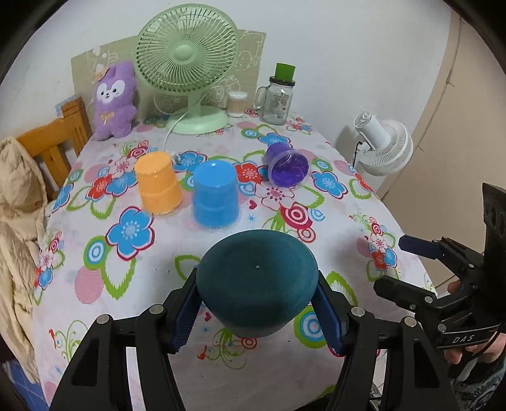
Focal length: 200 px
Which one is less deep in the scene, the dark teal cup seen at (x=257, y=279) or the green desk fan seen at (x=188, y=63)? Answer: dark teal cup
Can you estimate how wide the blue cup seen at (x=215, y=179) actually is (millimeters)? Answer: 57
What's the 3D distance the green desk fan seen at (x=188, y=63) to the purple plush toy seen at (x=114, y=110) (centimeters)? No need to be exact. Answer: 25
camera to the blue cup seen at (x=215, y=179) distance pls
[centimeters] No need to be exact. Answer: 22
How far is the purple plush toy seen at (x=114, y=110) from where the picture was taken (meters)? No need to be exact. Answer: 0.34
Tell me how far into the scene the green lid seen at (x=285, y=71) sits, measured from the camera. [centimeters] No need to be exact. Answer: 40
